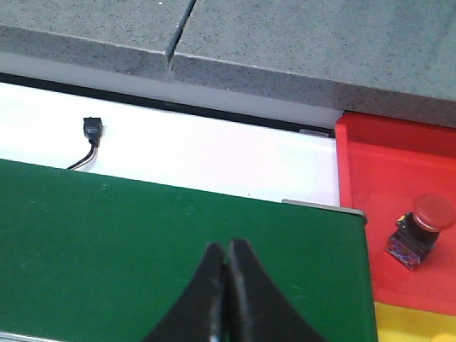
Relative to the gripper, how far over to the left or right is the yellow tray at (406,331)? Tell me briefly. Answer: Best guess: 15.9 cm right.
Which way to the red button at (435,214) from the tool tip, left or right? Tell me briefly. Answer: From what I can see, right.
How far must I push the gripper forward so the fingertips line up with the red button at (435,214)? Tell me briefly. Answer: 24.4 cm or so.
What forward distance along the approach axis separates the fingertips from the yellow tray at (406,331)? Tell me briefly. Answer: 20.6 cm forward.
